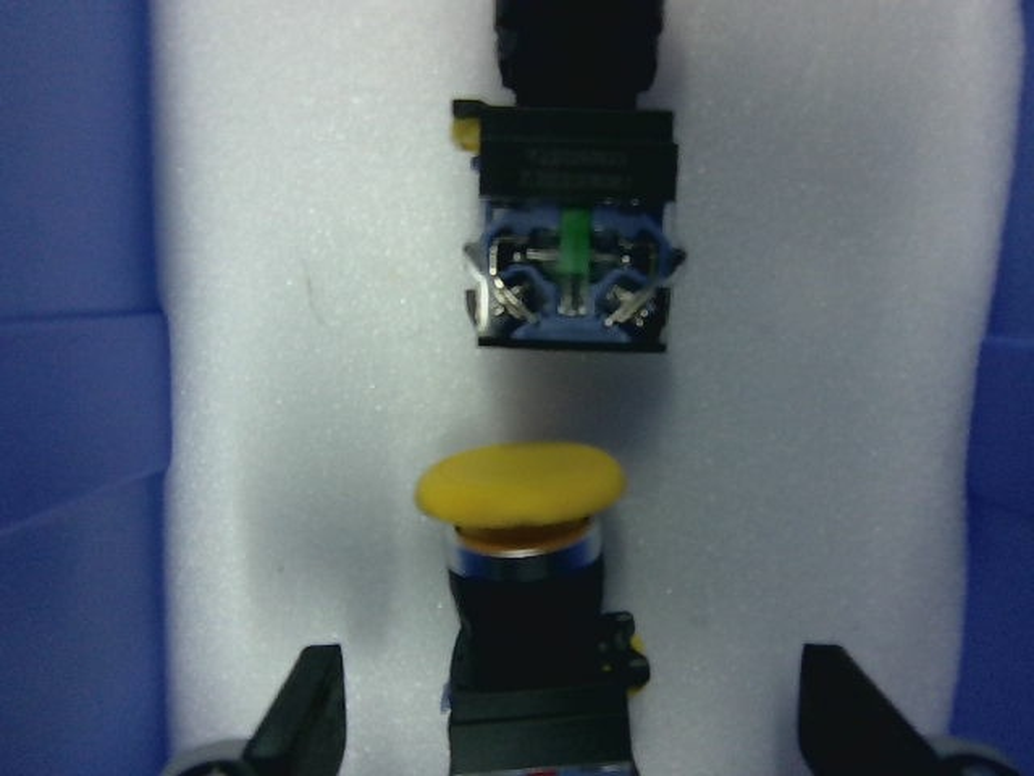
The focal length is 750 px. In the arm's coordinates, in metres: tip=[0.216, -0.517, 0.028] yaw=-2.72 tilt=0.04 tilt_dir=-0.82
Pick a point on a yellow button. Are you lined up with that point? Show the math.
Yellow button: pixel (521, 493)
Where the gripper would land: (579, 659)
Error right in the picture ≈ -0.012 m
Error up in the picture ≈ 0.040 m
Picture right, in the arm's axes = (cos(yaw), sin(yaw)) = (cos(-2.72), sin(-2.72)) = (-0.912, -0.409)
Picture up, in the arm's axes = (-sin(yaw), cos(yaw)) = (0.409, -0.912)
Move = error right * picture right + error up * picture up = -0.012 * (-0.912, -0.409) + 0.040 * (0.409, -0.912) = (0.027, -0.032) m
New position = tip + move = (0.216, -0.517) + (0.027, -0.032) = (0.243, -0.549) m
Distance to move = sqrt(0.027^2 + (-0.032)^2) = 0.042 m
Lined up (within 0.02 m)? 0.042 >= 0.02, so no
